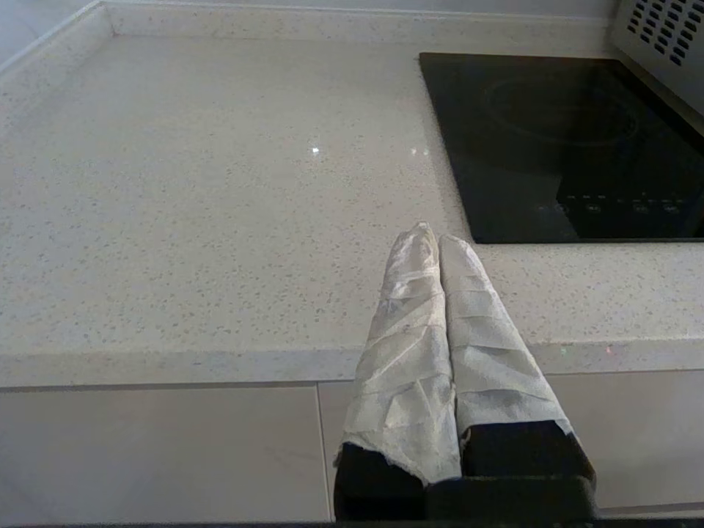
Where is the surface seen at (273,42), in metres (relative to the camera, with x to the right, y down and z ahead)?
(-0.113, -0.320, 0.704)

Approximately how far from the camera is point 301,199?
0.421 metres

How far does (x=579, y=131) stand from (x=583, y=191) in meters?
0.123

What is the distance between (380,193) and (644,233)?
22.8cm

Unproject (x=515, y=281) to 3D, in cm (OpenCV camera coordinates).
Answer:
(12.1, 1.3, 34.5)

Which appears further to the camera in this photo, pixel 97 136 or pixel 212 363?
pixel 97 136

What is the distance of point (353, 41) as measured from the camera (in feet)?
2.357

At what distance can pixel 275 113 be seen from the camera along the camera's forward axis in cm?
54.0

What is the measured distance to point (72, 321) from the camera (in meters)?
0.321

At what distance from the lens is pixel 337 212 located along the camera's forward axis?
0.407 meters

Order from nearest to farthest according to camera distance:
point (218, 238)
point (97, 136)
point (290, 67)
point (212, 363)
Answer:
point (212, 363) < point (218, 238) < point (97, 136) < point (290, 67)

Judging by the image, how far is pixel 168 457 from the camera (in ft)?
1.217

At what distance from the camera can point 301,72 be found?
2.066 feet

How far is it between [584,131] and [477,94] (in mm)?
136

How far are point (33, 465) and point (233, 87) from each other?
1.426ft

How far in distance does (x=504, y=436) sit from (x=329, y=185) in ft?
1.242

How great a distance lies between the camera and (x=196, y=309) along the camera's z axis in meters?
0.327

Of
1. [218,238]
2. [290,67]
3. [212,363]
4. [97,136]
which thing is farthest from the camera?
[290,67]

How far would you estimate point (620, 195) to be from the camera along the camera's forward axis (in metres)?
0.423

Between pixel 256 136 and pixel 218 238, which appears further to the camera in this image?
pixel 256 136

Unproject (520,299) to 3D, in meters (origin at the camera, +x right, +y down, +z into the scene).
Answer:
(0.120, 0.025, 0.331)

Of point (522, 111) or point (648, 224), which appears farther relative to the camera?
point (522, 111)

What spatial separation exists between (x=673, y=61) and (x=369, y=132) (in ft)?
1.324
